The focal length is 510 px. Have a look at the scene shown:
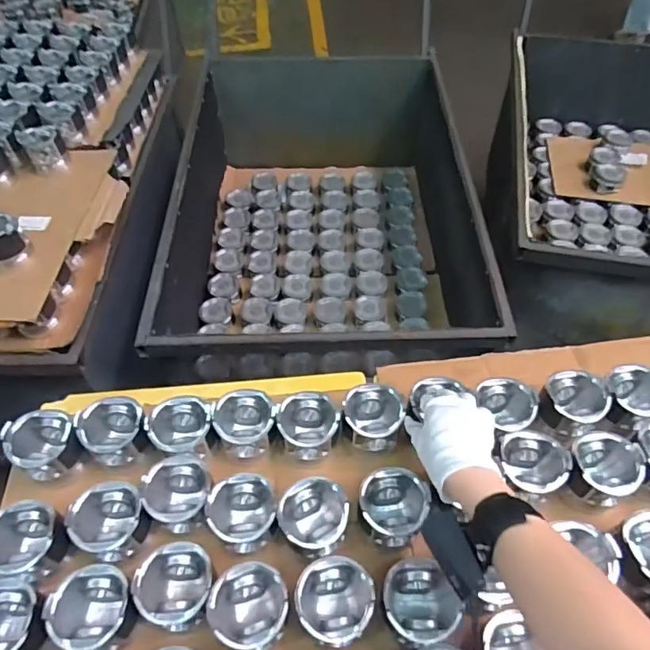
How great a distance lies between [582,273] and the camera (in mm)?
1155

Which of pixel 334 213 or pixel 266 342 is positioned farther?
pixel 334 213

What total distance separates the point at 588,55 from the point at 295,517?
5.826 feet

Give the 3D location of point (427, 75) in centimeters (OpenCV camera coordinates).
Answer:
(31.7, -77.0, 158.9)

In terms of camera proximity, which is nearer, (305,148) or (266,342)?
(266,342)

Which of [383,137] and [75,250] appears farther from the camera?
[383,137]

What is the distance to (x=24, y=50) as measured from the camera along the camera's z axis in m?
1.284

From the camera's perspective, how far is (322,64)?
1672 mm

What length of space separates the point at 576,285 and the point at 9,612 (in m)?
1.184

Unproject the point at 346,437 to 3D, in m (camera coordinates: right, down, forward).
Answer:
(0.030, 0.158, 0.723)

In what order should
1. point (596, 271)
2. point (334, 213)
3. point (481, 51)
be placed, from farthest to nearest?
point (481, 51) > point (334, 213) > point (596, 271)

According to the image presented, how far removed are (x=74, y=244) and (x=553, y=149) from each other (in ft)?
4.834

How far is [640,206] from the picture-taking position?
1.619 meters

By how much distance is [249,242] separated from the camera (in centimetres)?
161.4

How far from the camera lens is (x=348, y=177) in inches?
70.33

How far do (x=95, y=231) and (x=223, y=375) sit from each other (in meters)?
0.506

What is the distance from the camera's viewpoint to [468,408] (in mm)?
610

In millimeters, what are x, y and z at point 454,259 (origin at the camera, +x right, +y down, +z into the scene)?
(353, -178, 1403)

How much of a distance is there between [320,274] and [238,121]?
24.60 inches

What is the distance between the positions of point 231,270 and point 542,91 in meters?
1.237

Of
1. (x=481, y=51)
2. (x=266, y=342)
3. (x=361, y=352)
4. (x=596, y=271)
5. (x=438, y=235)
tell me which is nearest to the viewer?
(x=266, y=342)

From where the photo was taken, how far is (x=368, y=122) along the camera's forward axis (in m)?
1.772

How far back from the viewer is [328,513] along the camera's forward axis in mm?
654
